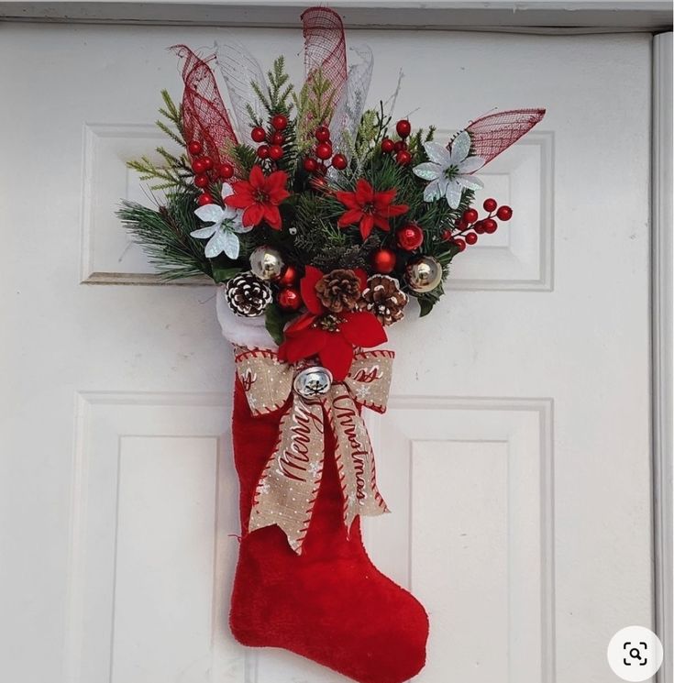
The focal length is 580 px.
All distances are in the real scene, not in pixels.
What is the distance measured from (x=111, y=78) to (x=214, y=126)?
274mm

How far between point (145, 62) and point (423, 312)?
53 centimetres

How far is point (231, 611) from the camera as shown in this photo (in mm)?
749

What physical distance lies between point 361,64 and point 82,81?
1.33 feet

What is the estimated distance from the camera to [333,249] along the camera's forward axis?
25.4 inches

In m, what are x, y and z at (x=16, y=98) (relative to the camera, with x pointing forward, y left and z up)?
(0.83, 0.45, 0.34)

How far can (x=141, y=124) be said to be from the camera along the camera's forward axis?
2.69 ft

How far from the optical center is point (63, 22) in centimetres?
83

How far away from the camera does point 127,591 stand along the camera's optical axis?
0.79 meters

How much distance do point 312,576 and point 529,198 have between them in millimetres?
592

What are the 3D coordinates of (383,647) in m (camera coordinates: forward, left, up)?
(0.71, -0.06, -0.37)

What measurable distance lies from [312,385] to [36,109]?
57 centimetres

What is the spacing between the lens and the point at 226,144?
67 cm

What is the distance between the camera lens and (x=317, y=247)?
2.17ft

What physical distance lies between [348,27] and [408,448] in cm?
60

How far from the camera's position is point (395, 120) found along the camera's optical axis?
825mm

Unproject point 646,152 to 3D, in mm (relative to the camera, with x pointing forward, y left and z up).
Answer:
(836, -444, 271)

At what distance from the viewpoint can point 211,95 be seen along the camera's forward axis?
68 centimetres
